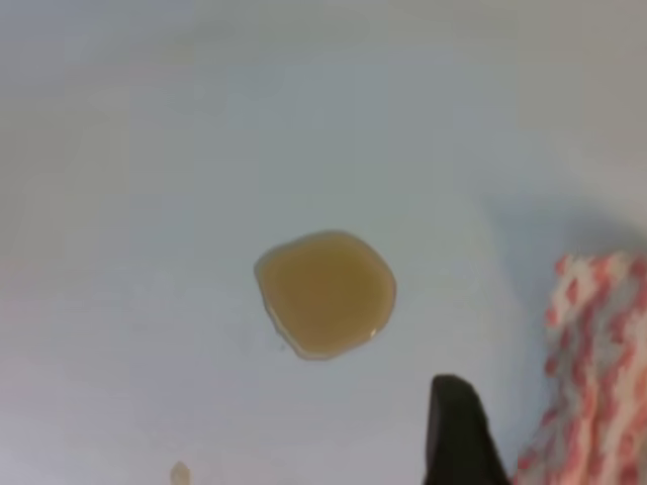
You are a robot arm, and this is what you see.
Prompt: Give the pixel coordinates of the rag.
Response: column 596, row 375

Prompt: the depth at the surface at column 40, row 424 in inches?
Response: 10.9 in

